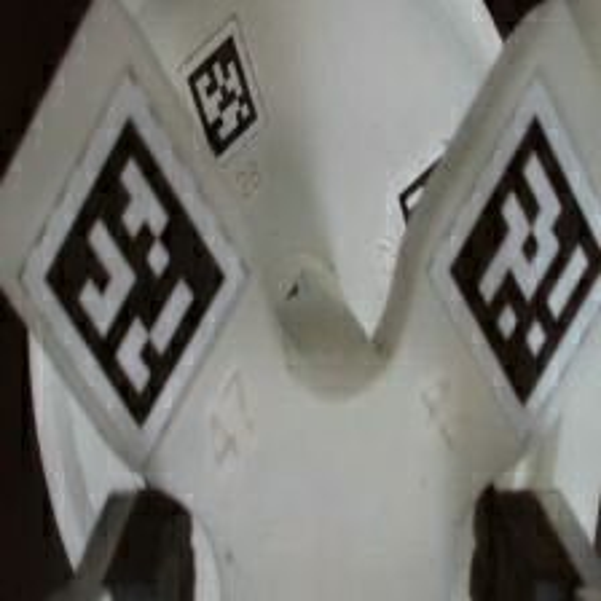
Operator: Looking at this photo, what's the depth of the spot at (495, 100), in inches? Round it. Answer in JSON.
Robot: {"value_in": 3}
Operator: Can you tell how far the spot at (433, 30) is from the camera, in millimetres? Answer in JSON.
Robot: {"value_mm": 173}
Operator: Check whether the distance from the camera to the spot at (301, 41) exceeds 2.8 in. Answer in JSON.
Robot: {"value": true}
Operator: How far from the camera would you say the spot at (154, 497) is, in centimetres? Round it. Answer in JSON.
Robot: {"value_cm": 7}
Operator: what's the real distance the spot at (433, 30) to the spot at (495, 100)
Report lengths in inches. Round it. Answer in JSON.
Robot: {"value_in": 4}
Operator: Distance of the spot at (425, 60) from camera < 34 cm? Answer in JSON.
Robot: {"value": true}
